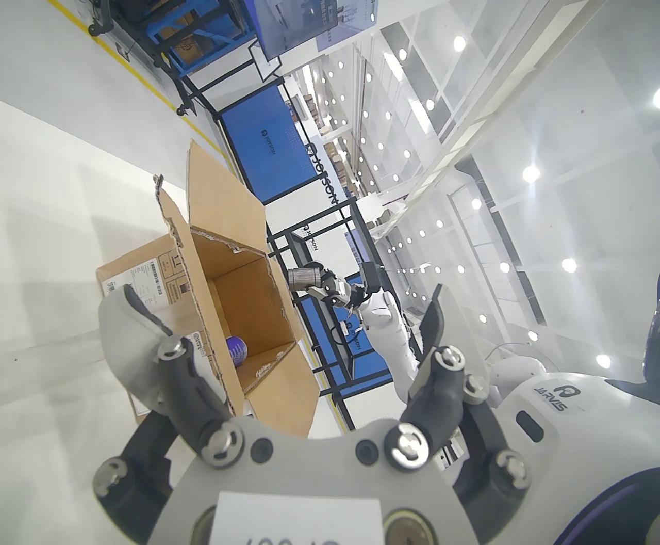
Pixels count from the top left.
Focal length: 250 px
> How far is the spot at pixel (250, 146) from where the picture was taken?
A. 53.8 feet B. 24.5 feet C. 11.2 feet D. 117.9 feet
C. 11.2 feet
> I want to know how far the box at (228, 249) is from the camera.
A. 0.8 feet B. 1.6 feet
B. 1.6 feet
> For the spot at pixel (512, 310) and the spot at pixel (241, 160), which is farther from the camera?
A. the spot at pixel (241, 160) B. the spot at pixel (512, 310)
B. the spot at pixel (512, 310)
